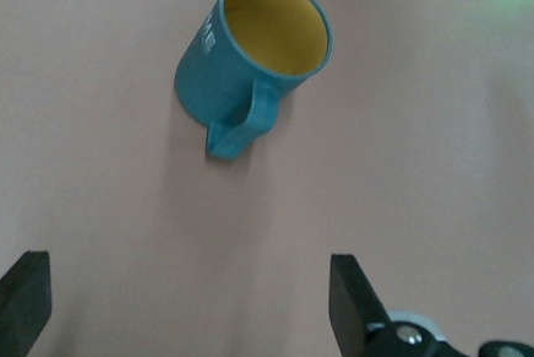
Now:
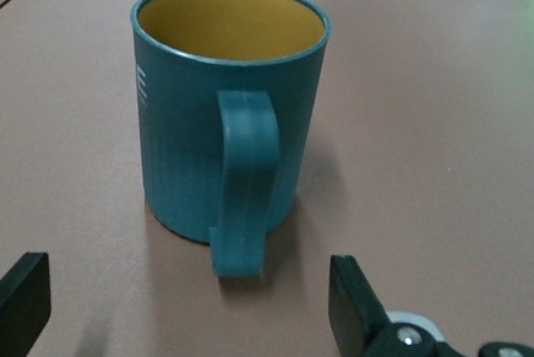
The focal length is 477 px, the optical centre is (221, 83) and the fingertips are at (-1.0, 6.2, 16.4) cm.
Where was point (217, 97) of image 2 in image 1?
[252, 83]
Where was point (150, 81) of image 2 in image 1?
[216, 49]
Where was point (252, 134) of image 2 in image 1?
[264, 118]
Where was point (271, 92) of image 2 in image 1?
[281, 88]
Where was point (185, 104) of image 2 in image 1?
[232, 74]
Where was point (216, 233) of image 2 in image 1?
[217, 127]
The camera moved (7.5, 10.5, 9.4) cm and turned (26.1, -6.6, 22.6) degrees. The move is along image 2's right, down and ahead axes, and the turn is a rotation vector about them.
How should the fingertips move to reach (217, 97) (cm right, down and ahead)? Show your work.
Same point in image 1: (252, 83)
Lens distortion: small
Corrected for the turn = (252, 83) rotated by (-26.1, 6.6, -22.6) degrees = (357, 286)
Shift in y = 286 - 97 = 189 px
Pixels from centre = 286 - 83 = 203 px
Depth = (focal length * move down - pixels from centre * move ahead) / shift = (477 * 10.5 - 203 * 9.4) / 189 = (5008.5 - 1908.2) / 189 = 3100.3 / 189 = 16.4 cm
Right of the camera = (x - centre x) * depth / focal length = (217 - 221) * 16.4 / 477 = -0.1 cm
Down from the camera = (y - centre y) * depth / focal length = (97 - 83) * 16.4 / 477 = 0.5 cm
From the fingertips = (right, down, depth) - fingertips = (-0.1, 0.5, 16.4) - (-1.0, 6.2, 16.4) = (0.9, -5.7, 0.0) cm
Between the fingers? no
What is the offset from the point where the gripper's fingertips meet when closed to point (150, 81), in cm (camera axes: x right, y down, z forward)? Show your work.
Same point in image 1: (216, 49)
Lens distortion: small
Corrected for the turn = (216, 49) rotated by (-26.1, 6.6, -22.6) degrees = (304, 264)
Shift in y = 264 - 81 = 183 px
Pixels from centre = 264 - 83 = 181 px
Depth = (focal length * move down - pixels from centre * move ahead) / shift = (477 * 10.5 - 181 * 9.4) / 183 = (5008.5 - 1701.4) / 183 = 3307.1 / 183 = 18.1 cm
Right of the camera = (x - centre x) * depth / focal length = (150 - 221) * 18.1 / 477 = -2.7 cm
Down from the camera = (y - centre y) * depth / focal length = (81 - 83) * 18.1 / 477 = -0.1 cm
From the fingertips = (right, down, depth) - fingertips = (-2.7, -0.1, 18.1) - (-1.0, 6.2, 16.4) = (-1.7, -6.3, 1.7) cm
Between the fingers? no
